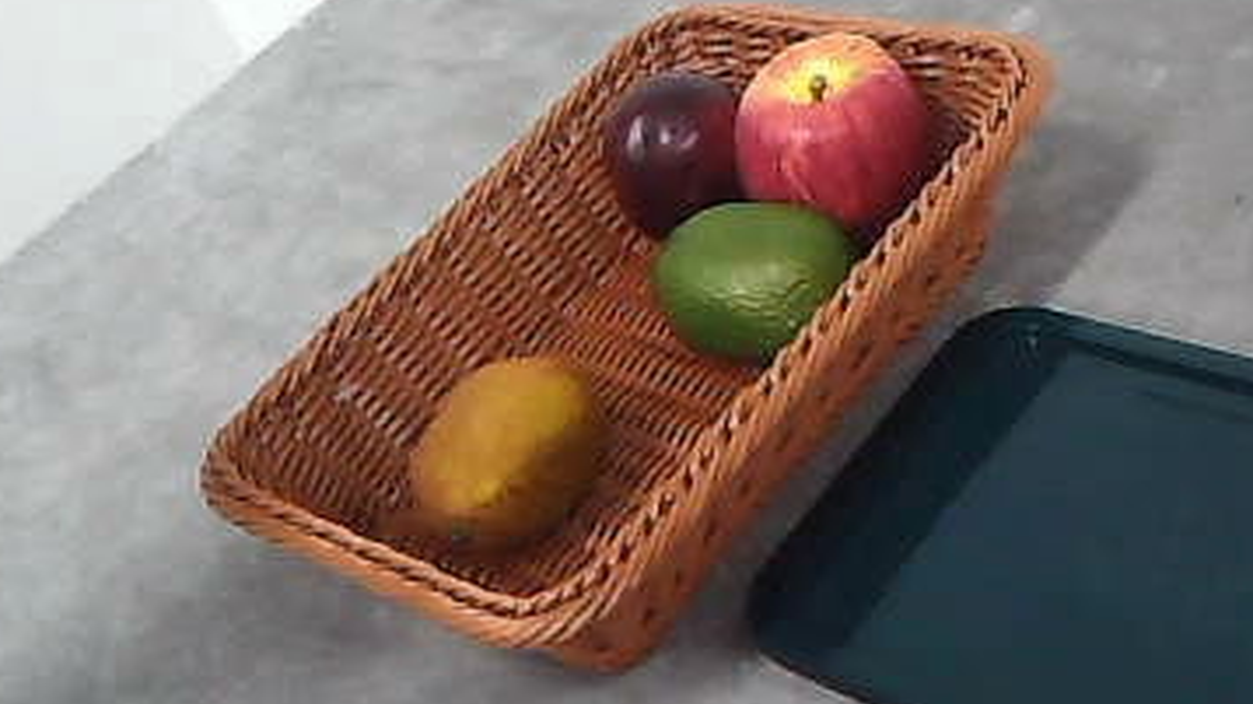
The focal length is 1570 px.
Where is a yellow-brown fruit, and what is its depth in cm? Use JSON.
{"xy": [502, 450], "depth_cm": 51.0}
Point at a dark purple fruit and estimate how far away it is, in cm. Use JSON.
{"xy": [677, 148], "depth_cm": 57.4}
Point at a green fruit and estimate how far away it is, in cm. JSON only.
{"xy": [750, 274], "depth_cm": 52.2}
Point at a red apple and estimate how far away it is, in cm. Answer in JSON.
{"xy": [834, 127], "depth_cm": 53.6}
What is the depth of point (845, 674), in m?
0.47
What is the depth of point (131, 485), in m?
0.66
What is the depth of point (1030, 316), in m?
0.55
